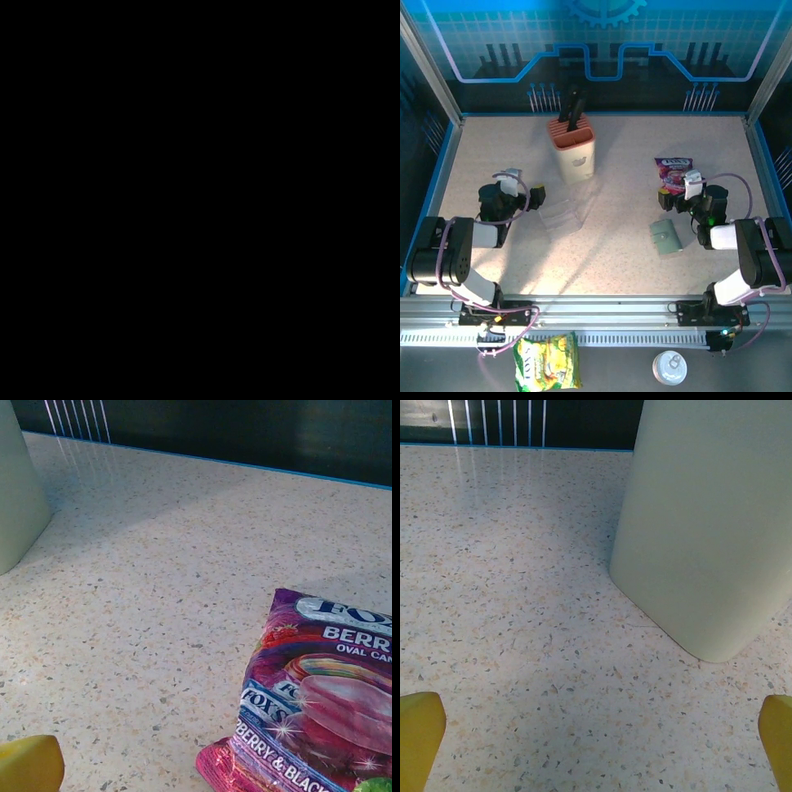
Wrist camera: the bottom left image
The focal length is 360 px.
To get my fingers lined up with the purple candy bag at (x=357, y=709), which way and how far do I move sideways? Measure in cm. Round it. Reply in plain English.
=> In the left-right direction, the purple candy bag at (x=357, y=709) is displaced from the claw by 5cm right.
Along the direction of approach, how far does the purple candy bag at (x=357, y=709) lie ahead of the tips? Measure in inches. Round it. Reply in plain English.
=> Along the gripper's pointing direction, the purple candy bag at (x=357, y=709) lies ahead of the fingertips by 2in.
